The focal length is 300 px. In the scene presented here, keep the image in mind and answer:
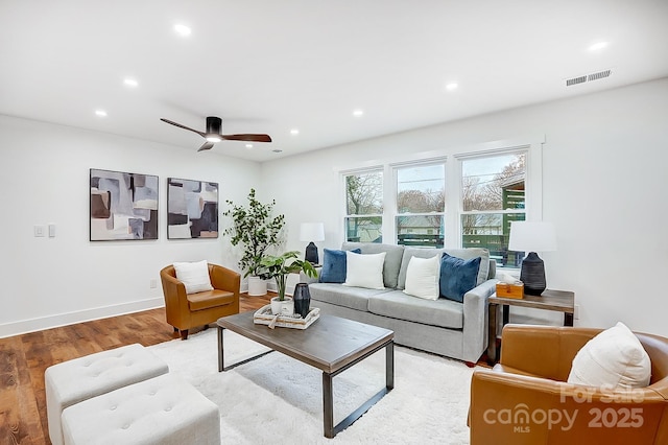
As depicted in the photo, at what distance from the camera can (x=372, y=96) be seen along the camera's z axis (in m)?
3.13

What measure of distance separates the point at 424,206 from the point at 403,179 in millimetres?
516

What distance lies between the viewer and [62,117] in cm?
367

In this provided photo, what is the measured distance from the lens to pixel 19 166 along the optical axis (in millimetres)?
3666

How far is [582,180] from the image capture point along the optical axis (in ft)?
9.95

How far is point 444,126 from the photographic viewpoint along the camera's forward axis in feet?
12.9

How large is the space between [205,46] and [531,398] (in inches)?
110

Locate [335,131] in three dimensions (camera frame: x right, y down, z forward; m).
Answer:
(0.02, -1.28, 4.28)

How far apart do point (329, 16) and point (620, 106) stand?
2898 millimetres

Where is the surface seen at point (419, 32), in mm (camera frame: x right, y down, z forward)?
(580, -1292, 2076)

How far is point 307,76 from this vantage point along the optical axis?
2701 mm

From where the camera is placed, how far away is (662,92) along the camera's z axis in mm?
2697

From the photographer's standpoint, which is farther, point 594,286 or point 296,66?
point 594,286

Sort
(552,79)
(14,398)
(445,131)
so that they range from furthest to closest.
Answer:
(445,131), (552,79), (14,398)

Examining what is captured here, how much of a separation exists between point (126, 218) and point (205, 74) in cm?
291

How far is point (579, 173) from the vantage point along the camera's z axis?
3.05 m

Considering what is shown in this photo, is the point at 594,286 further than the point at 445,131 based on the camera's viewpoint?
No

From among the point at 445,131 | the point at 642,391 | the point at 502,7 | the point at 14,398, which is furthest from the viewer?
the point at 445,131

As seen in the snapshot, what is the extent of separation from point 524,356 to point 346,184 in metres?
3.73

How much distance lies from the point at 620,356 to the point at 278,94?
3107mm

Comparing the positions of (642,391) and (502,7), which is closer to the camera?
(642,391)

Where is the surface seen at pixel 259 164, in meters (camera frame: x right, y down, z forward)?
(-1.53, -1.19, 6.26)

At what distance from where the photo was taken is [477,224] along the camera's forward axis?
3791 mm
